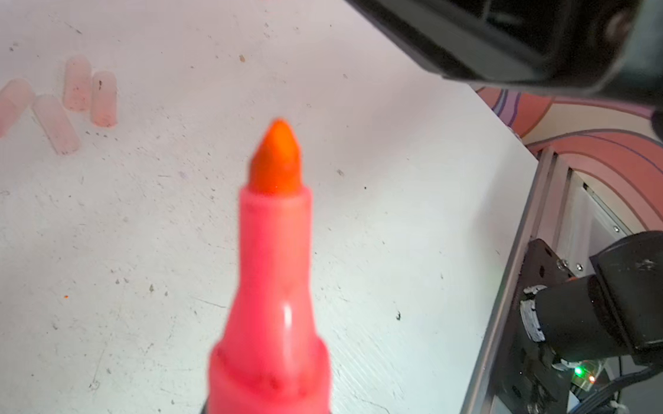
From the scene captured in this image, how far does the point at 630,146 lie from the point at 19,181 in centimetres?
70.8

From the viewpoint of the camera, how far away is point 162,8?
324 mm

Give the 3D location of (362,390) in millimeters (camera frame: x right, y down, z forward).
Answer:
(18, 118, 294)

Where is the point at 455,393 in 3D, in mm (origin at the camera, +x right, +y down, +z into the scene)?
(92, 134, 344)

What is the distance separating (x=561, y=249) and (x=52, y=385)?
538 millimetres

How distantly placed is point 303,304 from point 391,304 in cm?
29.8

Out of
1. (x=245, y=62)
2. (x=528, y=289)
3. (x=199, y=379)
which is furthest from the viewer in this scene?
(x=528, y=289)

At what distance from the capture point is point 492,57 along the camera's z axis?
96mm

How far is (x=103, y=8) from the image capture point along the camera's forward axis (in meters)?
0.29

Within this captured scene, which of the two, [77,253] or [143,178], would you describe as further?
[143,178]

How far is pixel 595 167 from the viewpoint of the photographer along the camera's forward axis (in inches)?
25.30

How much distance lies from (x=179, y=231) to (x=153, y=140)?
6.9 cm

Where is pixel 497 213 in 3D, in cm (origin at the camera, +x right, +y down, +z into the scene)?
(18.0, 0.4, 48.7)

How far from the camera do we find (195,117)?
0.984 feet

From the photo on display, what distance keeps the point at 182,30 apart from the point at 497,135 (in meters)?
0.43

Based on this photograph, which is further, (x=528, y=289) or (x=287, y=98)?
(x=528, y=289)

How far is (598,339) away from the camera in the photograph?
359mm

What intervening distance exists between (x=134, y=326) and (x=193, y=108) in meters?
0.16

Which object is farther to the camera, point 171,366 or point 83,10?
point 83,10

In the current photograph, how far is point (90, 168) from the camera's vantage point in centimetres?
23.5

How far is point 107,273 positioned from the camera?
220 mm

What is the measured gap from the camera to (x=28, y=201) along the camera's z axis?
0.677 ft

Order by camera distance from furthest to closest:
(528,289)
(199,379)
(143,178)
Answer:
(528,289)
(143,178)
(199,379)
